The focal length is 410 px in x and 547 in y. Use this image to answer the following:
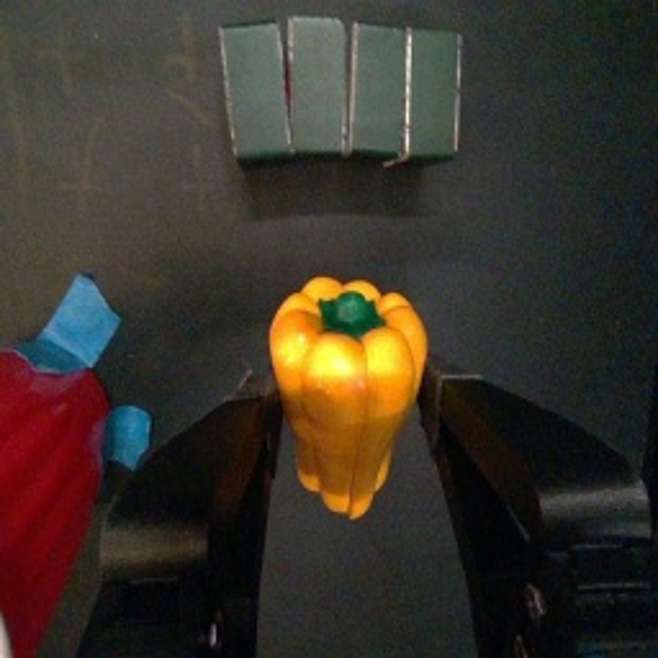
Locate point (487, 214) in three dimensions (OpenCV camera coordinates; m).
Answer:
(0.084, -0.046, 0.217)

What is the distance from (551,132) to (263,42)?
156 mm

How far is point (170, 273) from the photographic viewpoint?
19.6cm

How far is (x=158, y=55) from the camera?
17.9 cm

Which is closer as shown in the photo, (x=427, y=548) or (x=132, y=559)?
(x=132, y=559)

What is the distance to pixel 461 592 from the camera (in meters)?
0.253

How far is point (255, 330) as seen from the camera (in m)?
0.206

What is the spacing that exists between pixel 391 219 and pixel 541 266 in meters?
0.090

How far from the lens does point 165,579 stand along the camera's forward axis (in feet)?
0.230

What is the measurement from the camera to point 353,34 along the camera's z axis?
0.534ft

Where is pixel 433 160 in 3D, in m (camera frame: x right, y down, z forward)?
(0.046, -0.056, 0.180)

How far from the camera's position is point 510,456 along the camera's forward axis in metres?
0.082

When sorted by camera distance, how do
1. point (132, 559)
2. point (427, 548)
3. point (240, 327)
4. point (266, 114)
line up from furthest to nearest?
1. point (427, 548)
2. point (240, 327)
3. point (266, 114)
4. point (132, 559)

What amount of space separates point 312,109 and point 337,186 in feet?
0.135

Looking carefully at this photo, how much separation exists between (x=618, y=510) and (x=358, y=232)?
15.4 centimetres

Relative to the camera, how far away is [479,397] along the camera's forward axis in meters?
0.106

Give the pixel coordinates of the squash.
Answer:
(345, 391)

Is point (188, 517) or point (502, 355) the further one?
point (502, 355)
